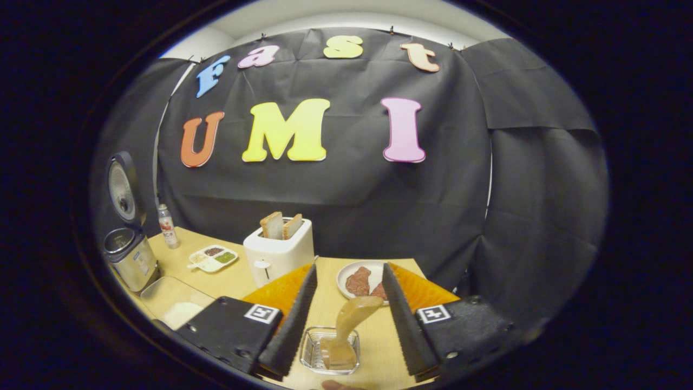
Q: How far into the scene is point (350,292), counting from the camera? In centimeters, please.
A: about 37.2 cm
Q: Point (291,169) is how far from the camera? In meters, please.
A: about 0.621 m
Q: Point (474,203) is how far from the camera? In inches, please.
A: about 24.3 in
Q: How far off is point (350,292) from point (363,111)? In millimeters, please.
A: about 677 mm
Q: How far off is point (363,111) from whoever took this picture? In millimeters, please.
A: about 593 mm
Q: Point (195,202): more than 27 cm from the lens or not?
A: yes
